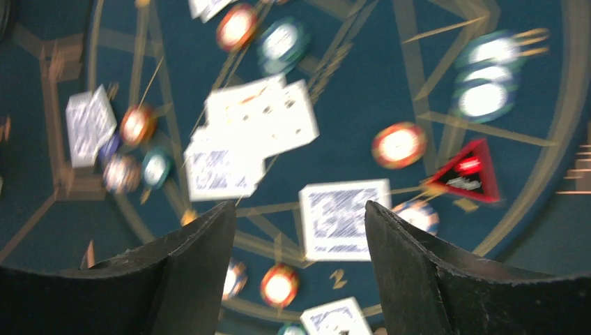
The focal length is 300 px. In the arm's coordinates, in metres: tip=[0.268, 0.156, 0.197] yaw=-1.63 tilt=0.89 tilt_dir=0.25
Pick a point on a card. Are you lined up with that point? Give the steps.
Card: pixel (333, 202)
Going straight down, the gripper lands at: (357, 199)
Error right in the picture ≈ -0.025 m
Error up in the picture ≈ -0.002 m
Picture right, in the arm's axes = (cos(yaw), sin(yaw)) = (cos(-1.63), sin(-1.63)) = (-0.059, -0.998)
Picture up, in the arm's axes = (-sin(yaw), cos(yaw)) = (0.998, -0.059)
Move = error right × picture right + error up × picture up = -0.025 × (-0.059, -0.998) + (-0.002) × (0.998, -0.059) = (-0.001, 0.025) m
New position = tip + move = (0.268, 0.156) + (-0.001, 0.025) = (0.267, 0.181) m
Length of the move = √((-0.001)² + 0.025²) = 0.025 m
Lined up (within 0.02 m)? 0.025 ≥ 0.02, so no
